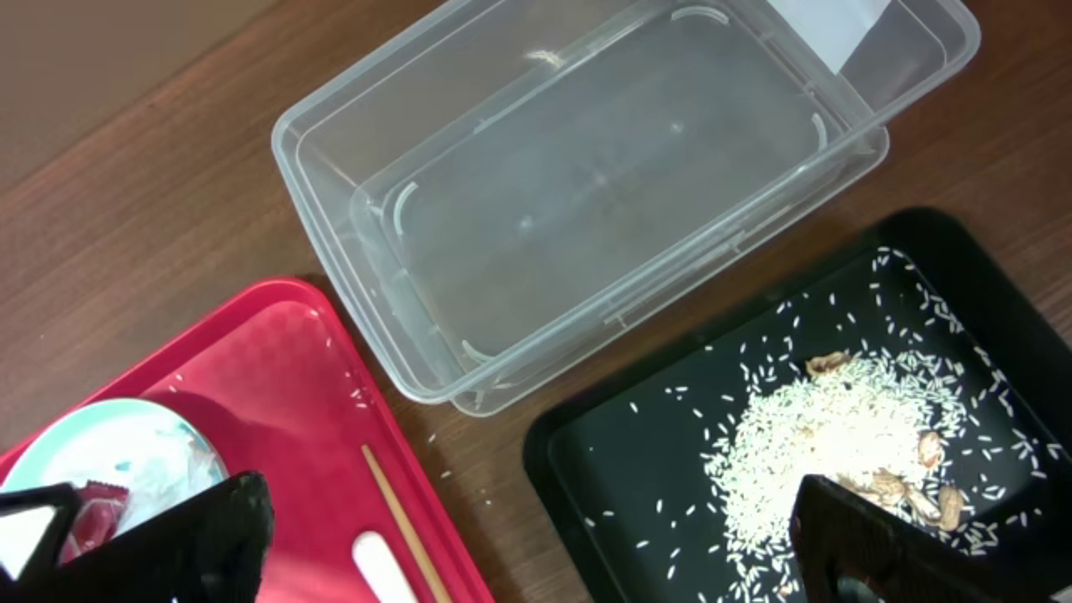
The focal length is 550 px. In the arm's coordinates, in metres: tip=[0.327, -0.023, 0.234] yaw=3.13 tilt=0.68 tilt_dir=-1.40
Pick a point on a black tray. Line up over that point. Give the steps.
Black tray: at (672, 486)
Spot straight below the gripper: (589, 454)
Offset right in the image ≈ 0.048 m
Offset up in the image ≈ -0.018 m
Image right, in the arm's axes = (cos(yaw), sin(yaw)) = (cos(3.13), sin(3.13)) = (-1.000, 0.012)
Image up, in the arm's axes = (-sin(yaw), cos(yaw)) = (-0.012, -1.000)
Move = offset right · image right + offset up · image up = 0.048 · (-1.000, 0.012) + (-0.018) · (-0.012, -1.000) = (-0.048, 0.019) m
Goal = tip + move = (0.327, -0.023) + (-0.048, 0.019) = (0.279, -0.004) m
Length of the move = √((-0.048)² + 0.019²) = 0.052 m
Lined up already (within 0.02 m)? 0.052 ≥ 0.02, so no
